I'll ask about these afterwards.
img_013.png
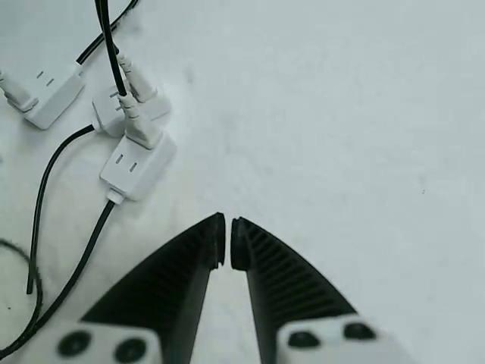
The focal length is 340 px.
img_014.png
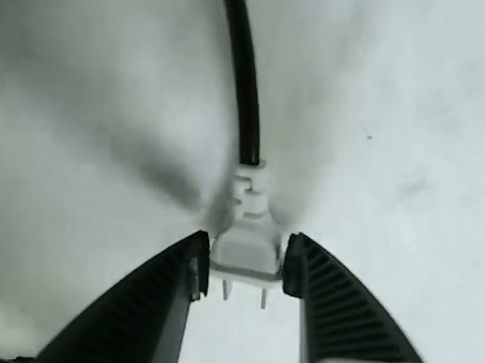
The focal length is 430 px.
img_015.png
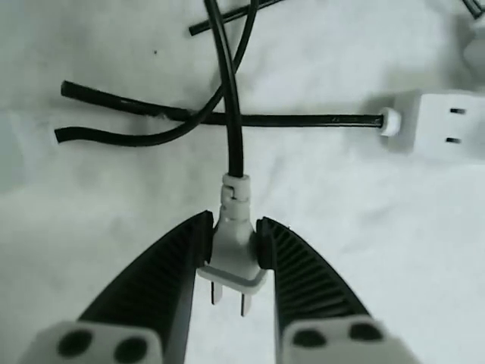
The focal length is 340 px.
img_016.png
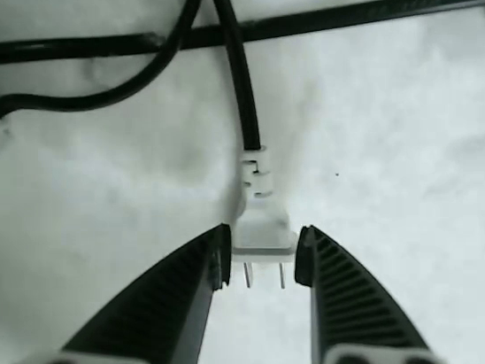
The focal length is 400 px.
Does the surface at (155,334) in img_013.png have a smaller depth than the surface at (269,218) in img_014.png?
Yes.
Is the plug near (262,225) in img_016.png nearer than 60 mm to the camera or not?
No.
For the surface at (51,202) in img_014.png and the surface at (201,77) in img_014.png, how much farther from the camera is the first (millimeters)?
34 mm.
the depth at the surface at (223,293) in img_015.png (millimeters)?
160 mm.
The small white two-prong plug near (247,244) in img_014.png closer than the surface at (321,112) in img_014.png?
No.
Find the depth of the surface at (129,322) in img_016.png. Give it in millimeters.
89 mm.
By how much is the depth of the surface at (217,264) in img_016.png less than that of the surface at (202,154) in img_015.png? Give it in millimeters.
32 mm.
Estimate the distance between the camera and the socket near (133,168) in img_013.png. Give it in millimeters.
223 mm.
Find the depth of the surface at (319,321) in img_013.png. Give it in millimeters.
81 mm.
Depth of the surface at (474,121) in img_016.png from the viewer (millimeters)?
118 mm.
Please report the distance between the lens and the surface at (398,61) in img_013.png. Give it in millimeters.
234 mm.
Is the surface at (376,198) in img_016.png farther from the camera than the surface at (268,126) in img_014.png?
Yes.
